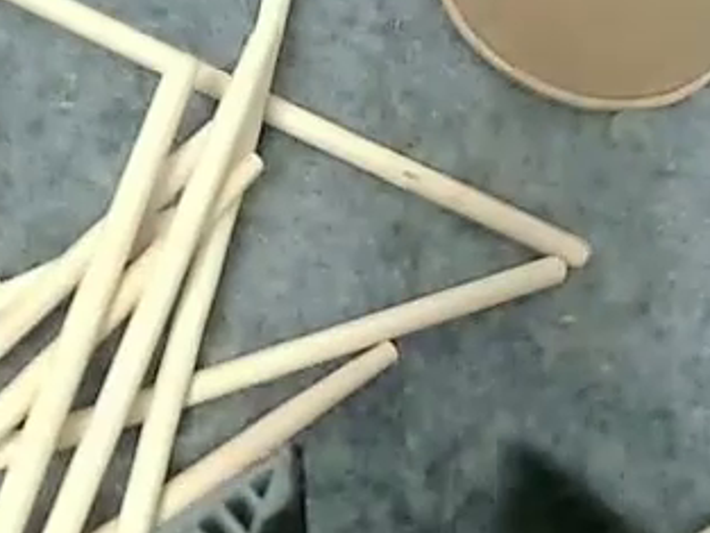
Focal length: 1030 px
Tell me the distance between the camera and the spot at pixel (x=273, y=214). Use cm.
16.8 cm.
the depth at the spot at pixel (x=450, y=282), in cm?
16.8 cm.
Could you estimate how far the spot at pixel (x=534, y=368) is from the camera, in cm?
16.6 cm.
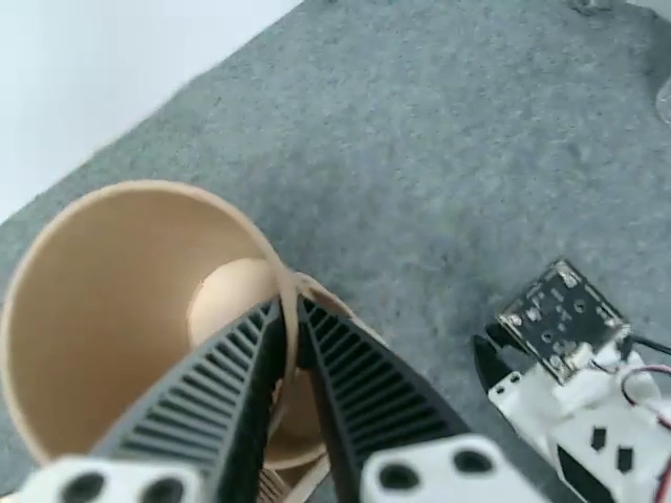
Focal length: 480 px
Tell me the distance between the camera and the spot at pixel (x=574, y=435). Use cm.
20.5 cm.
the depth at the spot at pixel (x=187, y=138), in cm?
39.0 cm.
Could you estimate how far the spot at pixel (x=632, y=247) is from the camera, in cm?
35.8 cm.
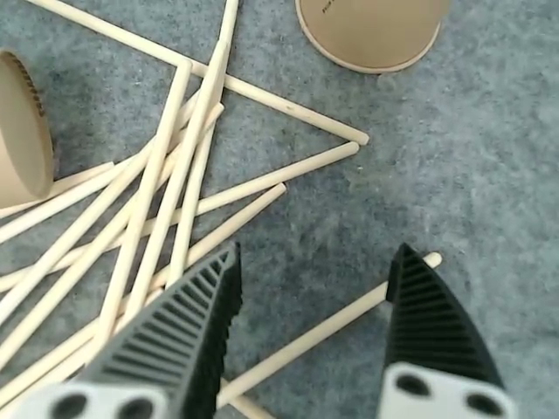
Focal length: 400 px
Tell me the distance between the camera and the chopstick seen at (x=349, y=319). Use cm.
14.0 cm.
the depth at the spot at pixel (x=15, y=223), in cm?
13.6 cm.
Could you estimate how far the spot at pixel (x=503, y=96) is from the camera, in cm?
15.9 cm.
